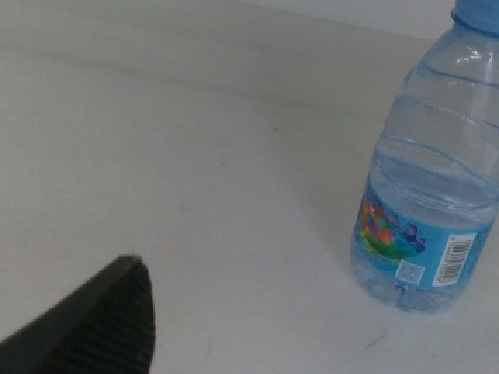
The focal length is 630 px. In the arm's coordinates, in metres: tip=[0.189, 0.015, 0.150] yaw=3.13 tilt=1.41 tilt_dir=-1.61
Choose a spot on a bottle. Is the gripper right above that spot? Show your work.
Bottle: at (444, 156)
Spot straight below the gripper: below the image
Error right in the image ≈ 0.058 m
Error up in the image ≈ 0.138 m
Image right, in the arm's axes = (cos(yaw), sin(yaw)) = (cos(3.13), sin(3.13)) = (-1.000, 0.012)
Image up, in the arm's axes = (-sin(yaw), cos(yaw)) = (-0.012, -1.000)
Move = error right · image right + error up · image up = 0.058 · (-1.000, 0.012) + 0.138 · (-0.012, -1.000) = (-0.060, -0.137) m
Goal = tip + move = (0.189, 0.015) + (-0.060, -0.137) = (0.129, -0.122) m
Distance to move = √((-0.060)² + (-0.137)²) = 0.150 m
Lined up (within 0.02 m)? 0.150 ≥ 0.02, so no
